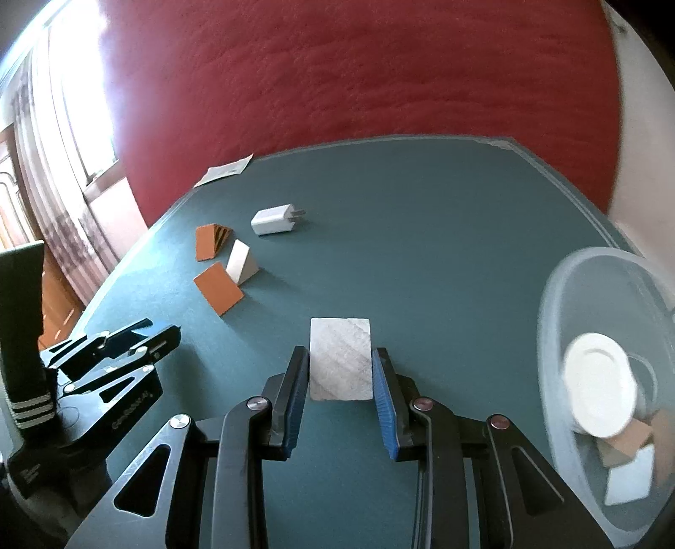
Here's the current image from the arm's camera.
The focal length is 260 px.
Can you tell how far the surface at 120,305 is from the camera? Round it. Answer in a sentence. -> I'd estimate 26 cm.
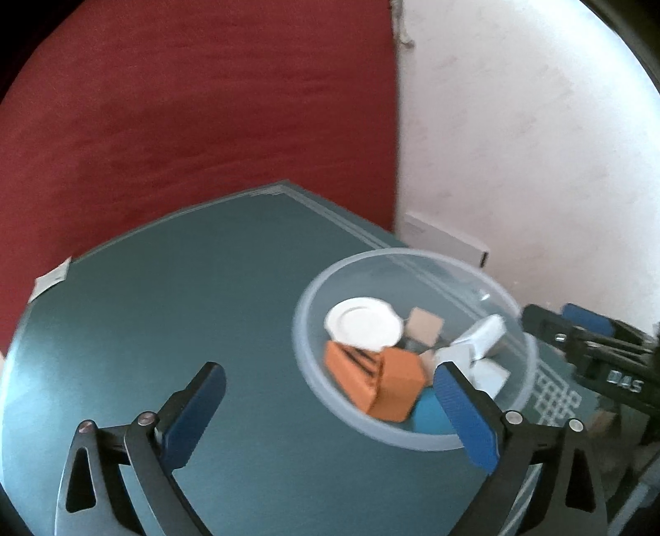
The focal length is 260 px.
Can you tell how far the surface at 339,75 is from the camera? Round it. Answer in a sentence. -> I'd estimate 54 cm.
